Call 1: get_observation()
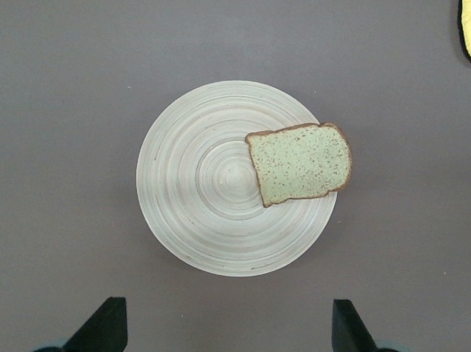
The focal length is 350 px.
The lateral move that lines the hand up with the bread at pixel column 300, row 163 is 7.8 centimetres right.
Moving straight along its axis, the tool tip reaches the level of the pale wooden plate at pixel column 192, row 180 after 38.0 centimetres.
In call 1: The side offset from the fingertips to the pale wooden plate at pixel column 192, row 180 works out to 8.5 centimetres left.
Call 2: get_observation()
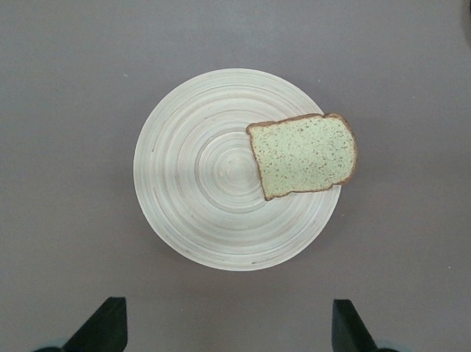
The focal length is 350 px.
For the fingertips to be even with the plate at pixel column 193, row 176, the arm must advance 36.5 centimetres.
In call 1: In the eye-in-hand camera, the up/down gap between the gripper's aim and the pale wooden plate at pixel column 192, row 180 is 2.0 centimetres up.
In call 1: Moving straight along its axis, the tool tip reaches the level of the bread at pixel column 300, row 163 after 34.7 centimetres.
